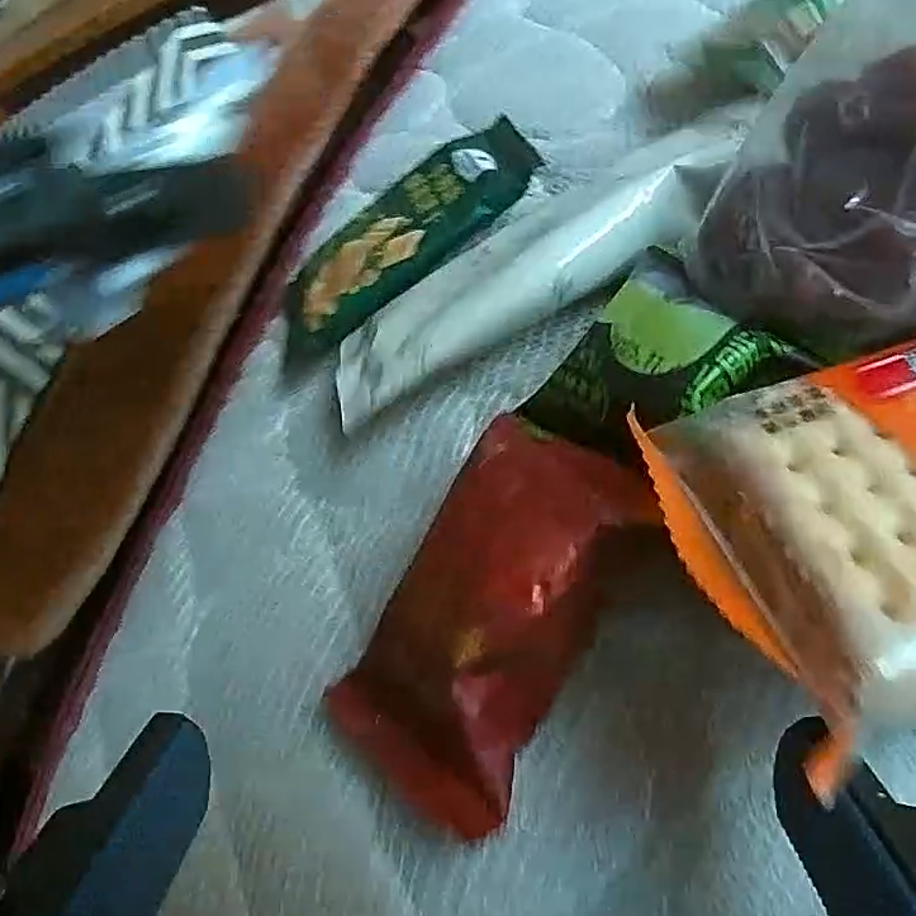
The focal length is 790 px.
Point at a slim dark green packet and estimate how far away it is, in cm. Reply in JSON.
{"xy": [468, 184], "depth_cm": 21.2}
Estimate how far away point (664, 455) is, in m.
0.12
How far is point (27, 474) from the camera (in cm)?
23.5
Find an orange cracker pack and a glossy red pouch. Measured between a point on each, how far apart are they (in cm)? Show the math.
Orange cracker pack: at (911, 521), depth ≈ 9.6 cm
Glossy red pouch: at (488, 618), depth ≈ 13.8 cm
Gap across the image ≈ 6.0 cm
Depth gap = 13.8 − 9.6 = 4.2 cm
Total distance = √(gap across the image² + depth gap²) = √(6.0² + 4.2²) = 7.3 cm
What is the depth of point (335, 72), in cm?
27.3
